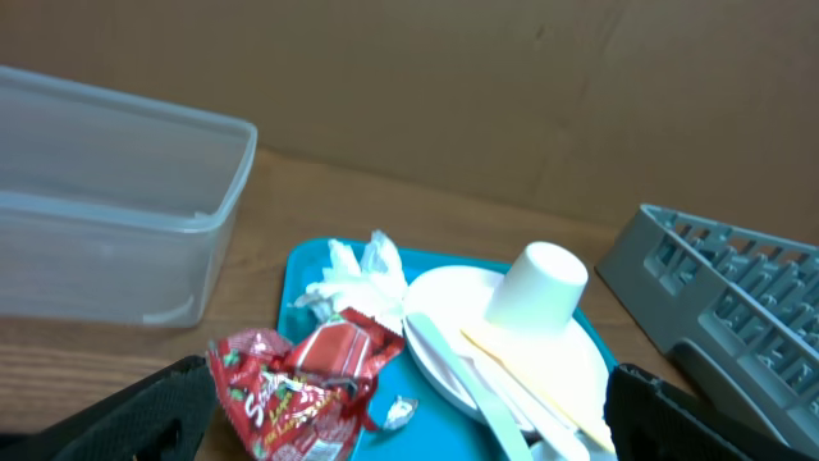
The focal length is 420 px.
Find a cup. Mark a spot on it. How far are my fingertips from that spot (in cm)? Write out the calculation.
Where the fingertips would meet: at (406, 378), depth: about 9.5 cm
Cup: at (535, 296), depth: about 34.9 cm
Ahead = object depth - fingertip depth = 34.9 - 9.5 = 25.4 cm
Right of the fingertips: about 10.6 cm
Down from the fingertips: about 2.1 cm
Total distance = sqrt(ahead^2 + right^2 + down^2) = sqrt(25.4^2 + 10.6^2 + 2.1^2) = 27.6 cm
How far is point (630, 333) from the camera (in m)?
0.461
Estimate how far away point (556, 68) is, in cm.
57.6
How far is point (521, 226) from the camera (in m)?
0.622
